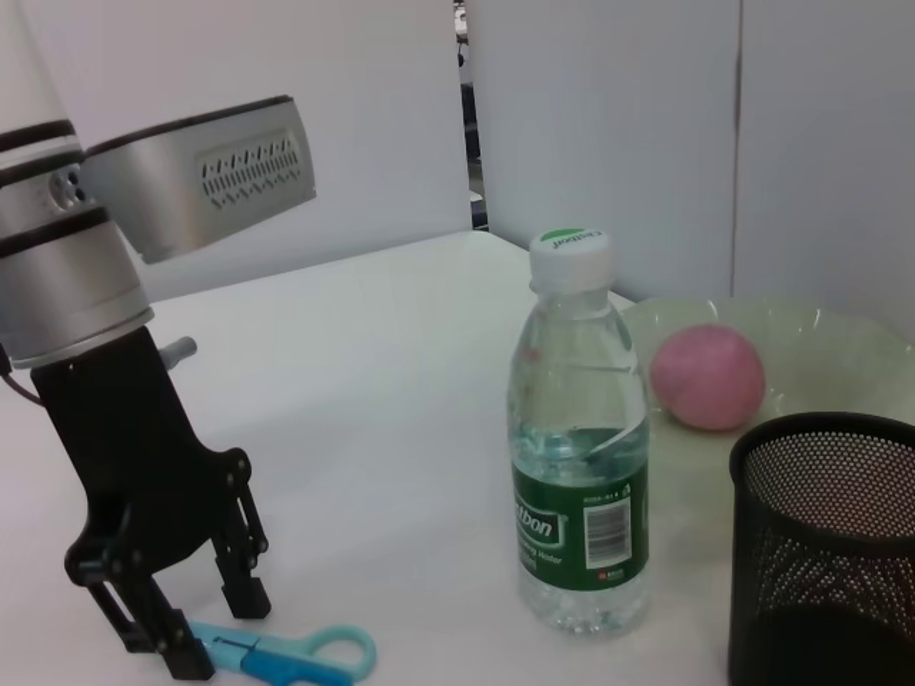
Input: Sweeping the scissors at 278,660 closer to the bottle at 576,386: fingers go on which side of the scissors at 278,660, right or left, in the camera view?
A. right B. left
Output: B
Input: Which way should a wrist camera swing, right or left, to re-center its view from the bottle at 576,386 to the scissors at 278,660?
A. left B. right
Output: A
